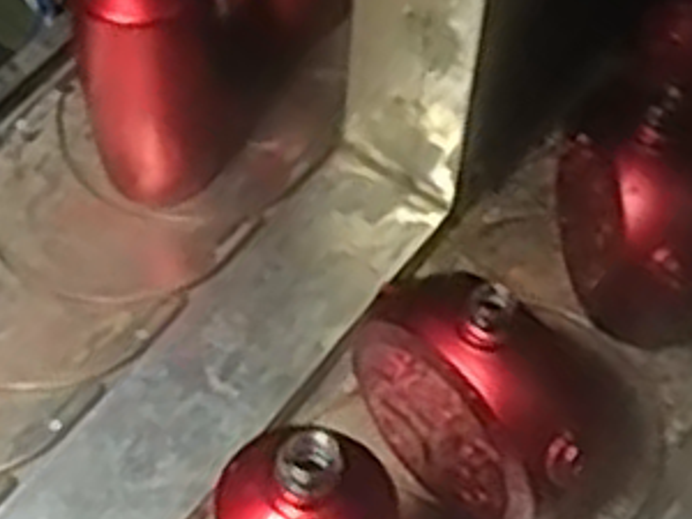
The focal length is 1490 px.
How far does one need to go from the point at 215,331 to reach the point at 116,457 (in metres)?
0.101

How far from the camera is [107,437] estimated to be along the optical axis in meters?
0.831

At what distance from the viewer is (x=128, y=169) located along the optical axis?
0.923 m

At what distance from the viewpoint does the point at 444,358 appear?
0.735 meters

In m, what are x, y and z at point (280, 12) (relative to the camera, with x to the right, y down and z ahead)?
(-0.045, -0.167, 1.009)

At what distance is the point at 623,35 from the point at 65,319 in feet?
1.256

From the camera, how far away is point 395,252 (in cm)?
91.5

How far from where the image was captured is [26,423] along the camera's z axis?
845 millimetres

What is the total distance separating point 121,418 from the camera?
83.9 cm

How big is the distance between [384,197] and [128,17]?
0.674 ft

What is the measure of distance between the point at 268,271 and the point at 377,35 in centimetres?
15.6

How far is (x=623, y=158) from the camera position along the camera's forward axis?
2.629ft

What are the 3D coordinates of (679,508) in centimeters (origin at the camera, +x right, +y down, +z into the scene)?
(18.4, 13.9, 83.8)

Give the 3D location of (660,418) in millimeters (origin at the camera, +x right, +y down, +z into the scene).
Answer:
(176, 90, 852)

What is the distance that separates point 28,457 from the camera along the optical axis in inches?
32.61

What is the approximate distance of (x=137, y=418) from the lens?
839 mm
